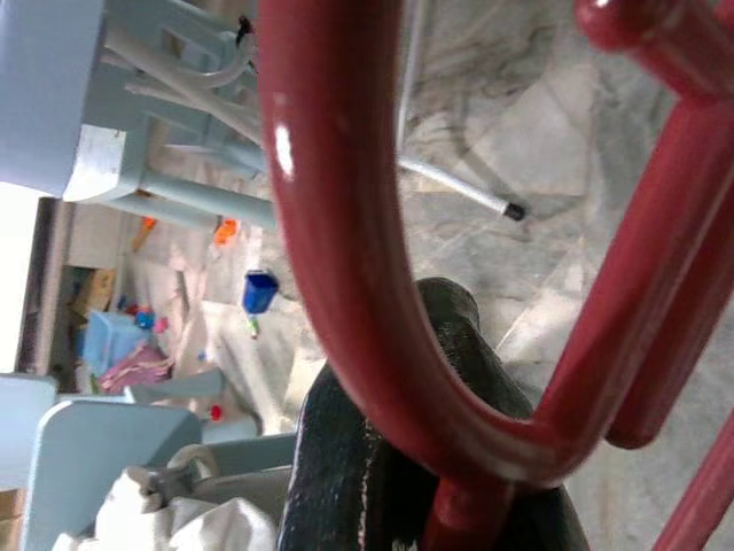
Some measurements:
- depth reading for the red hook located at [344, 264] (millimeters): 45
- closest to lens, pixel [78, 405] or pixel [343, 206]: pixel [343, 206]
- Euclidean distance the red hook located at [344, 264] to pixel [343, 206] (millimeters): 6
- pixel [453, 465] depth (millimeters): 64
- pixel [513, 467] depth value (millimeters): 68
